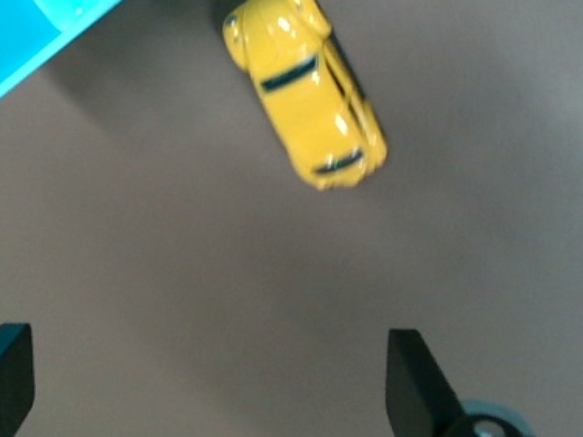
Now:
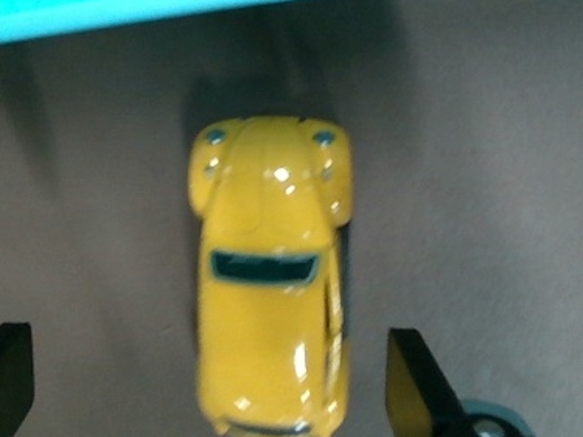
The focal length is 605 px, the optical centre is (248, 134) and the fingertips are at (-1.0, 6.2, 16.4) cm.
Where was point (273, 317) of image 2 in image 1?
[309, 99]
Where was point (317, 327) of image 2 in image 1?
[337, 96]
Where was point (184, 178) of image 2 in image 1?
[227, 53]
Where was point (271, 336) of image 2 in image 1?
[312, 111]
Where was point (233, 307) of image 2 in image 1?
[285, 104]
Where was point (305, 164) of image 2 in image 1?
[286, 9]
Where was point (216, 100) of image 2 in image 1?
[227, 4]
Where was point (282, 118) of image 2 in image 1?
out of view
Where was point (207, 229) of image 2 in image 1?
[252, 72]
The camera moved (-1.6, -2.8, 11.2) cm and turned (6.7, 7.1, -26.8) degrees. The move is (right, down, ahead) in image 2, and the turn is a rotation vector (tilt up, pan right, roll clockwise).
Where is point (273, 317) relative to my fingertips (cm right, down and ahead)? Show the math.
Same point in image 1: (309, 99)
Lens distortion: small
Corrected for the turn = (309, 99) rotated by (-6.7, -7.1, 26.8) degrees = (229, 181)
Shift in y = 181 - 317 = -136 px
Pixels from centre = 181 - 134 = 47 px
Depth = (focal length * move down - pixels from centre * move ahead) / shift = (605 * (-2.8) - 47 * 11.2) / (-136) = (-1694 - 526.4) / (-136) = -2220.4 / (-136) = 16.3 cm
Right of the camera = (x - centre x) * depth / focal length = (273 - 248) * 16.3 / 605 = 0.7 cm
Down from the camera = (y - centre y) * depth / focal length = (317 - 134) * 16.3 / 605 = 4.9 cm
Offset = (right, down, depth) - fingertips = (0.7, 4.9, 16.3) - (-1.0, 6.2, 16.4) = (1.7, -1.3, -0.1) cm
Between the fingers? maybe
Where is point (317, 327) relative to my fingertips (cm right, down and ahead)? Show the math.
Same point in image 1: (337, 96)
Lens distortion: small
Corrected for the turn = (337, 96) rotated by (-6.7, -7.1, 26.8) degrees = (255, 191)
Shift in y = 191 - 327 = -136 px
Pixels from centre = 191 - 134 = 57 px
Depth = (focal length * move down - pixels from centre * move ahead) / shift = (605 * (-2.8) - 57 * 11.2) / (-136) = (-1694 - 638.4) / (-136) = -2332.4 / (-136) = 17.2 cm
Right of the camera = (x - centre x) * depth / focal length = (317 - 248) * 17.2 / 605 = 2.0 cm
Down from the camera = (y - centre y) * depth / focal length = (327 - 134) * 17.2 / 605 = 5.5 cm
Offset = (right, down, depth) - fingertips = (2.0, 5.5, 17.2) - (-1.0, 6.2, 16.4) = (3.0, -0.7, 0.8) cm
Between the fingers? maybe
